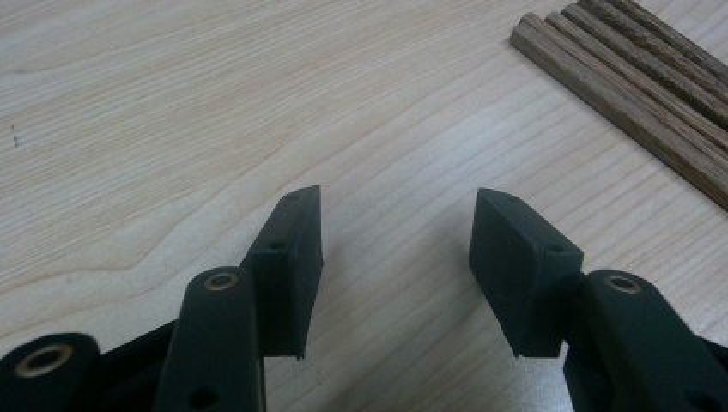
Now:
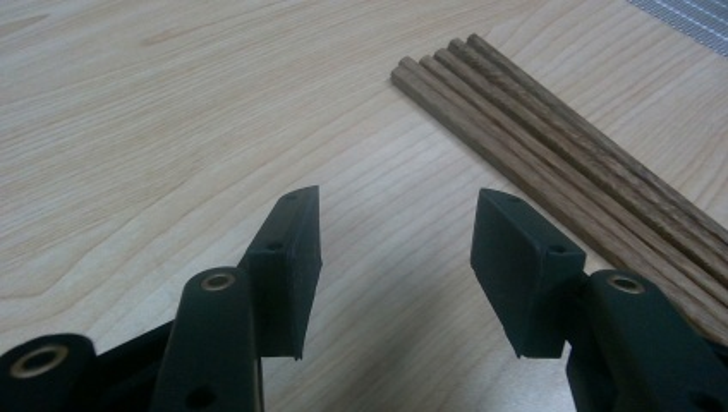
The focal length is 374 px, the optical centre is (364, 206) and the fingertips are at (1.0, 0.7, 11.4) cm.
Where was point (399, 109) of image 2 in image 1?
[521, 74]
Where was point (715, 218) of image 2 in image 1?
out of view
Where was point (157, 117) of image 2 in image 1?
[243, 76]
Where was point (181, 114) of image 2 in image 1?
[269, 73]
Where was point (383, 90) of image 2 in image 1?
[501, 51]
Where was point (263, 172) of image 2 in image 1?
[367, 142]
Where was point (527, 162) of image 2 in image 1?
[693, 142]
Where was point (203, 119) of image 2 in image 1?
[295, 79]
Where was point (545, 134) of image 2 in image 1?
[713, 109]
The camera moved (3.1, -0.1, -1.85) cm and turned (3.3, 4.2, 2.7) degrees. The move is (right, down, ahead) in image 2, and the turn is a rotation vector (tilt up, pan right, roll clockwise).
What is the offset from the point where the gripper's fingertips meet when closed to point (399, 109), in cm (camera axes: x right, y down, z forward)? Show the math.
In image 1: (521, 74)
Lens distortion: small
Corrected for the turn = (521, 74) rotated by (-3.3, -4.2, -2.7) degrees = (482, 95)
Disparity in x = 482 - 399 = 83 px
Pixels from centre = 482 - 364 = 118 px
Depth = (focal length * move right - pixels from centre * move ahead) / disparity = (374 * 3.1 - 118 * (-1.85)) / 83 = (1159.4 - (-218.3)) / 83 = 1377.7 / 83 = 16.6 cm
Right of the camera = (x - centre x) * depth / focal length = (399 - 364) * 16.6 / 374 = 1.6 cm
Down from the camera = (y - centre y) * depth / focal length = (109 - 206) * 16.6 / 374 = -4.3 cm
From the fingertips = (right, down, depth) - fingertips = (1.6, -4.3, 16.6) - (1.0, 0.7, 11.4) = (0.6, -5.0, 5.2) cm
Would closing now pinch that exact spot? no
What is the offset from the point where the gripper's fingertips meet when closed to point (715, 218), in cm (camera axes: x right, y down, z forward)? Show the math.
In image 1: out of view, so can't triangulate
Depth by eye: about 13.8 cm
Right of the camera: about 13.1 cm
Down from the camera: about 0.5 cm
From the fingertips = (right, down, depth) - fingertips = (13.1, 0.5, 13.8) - (1.0, 0.7, 11.4) = (12.1, -0.2, 2.4) cm
Would closing now pinch that exact spot? no
